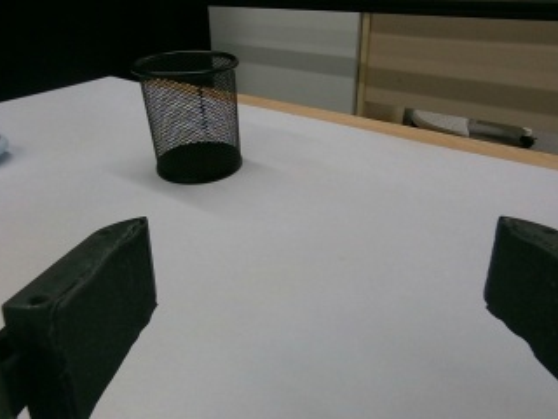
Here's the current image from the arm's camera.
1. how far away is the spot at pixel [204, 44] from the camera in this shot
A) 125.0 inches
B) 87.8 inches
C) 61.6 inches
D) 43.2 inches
C
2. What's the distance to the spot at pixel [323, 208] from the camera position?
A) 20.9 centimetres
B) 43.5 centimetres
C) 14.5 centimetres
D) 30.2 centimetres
D
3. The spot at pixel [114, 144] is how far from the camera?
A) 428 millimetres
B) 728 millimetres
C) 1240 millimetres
A
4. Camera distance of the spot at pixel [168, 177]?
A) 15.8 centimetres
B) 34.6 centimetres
B
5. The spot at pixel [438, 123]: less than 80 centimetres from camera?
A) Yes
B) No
B
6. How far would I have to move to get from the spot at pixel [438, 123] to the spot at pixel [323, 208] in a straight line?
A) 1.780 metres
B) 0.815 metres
A
